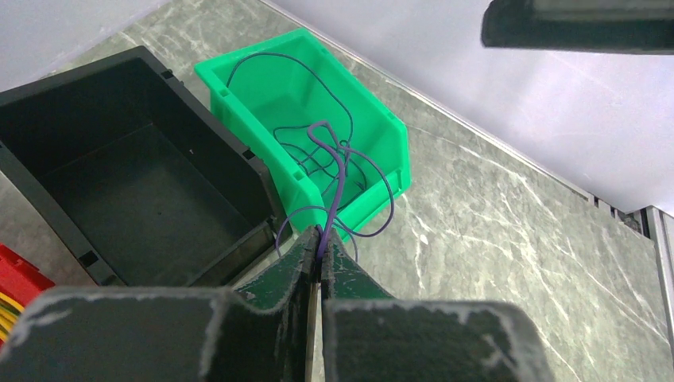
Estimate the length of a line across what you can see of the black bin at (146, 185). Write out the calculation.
Real size ≈ 17.9 cm
Edges: (54, 76), (230, 281)
Size in pixels = sqrt((230 - 54)^2 + (281 - 76)^2) = 270 px
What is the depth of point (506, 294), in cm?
35.2
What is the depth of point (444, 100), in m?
0.511
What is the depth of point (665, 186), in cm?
47.8
